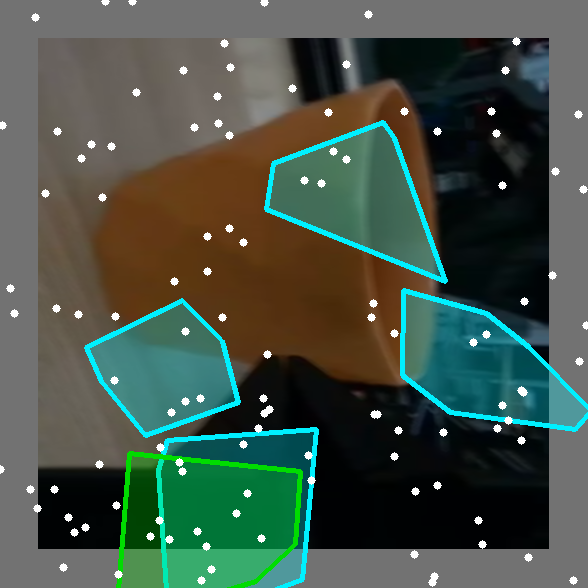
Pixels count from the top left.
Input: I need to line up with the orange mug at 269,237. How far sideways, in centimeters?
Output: left by 0.3
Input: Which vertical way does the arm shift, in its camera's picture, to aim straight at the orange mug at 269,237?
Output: up
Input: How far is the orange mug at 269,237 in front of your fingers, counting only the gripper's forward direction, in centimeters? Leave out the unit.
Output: 2.7
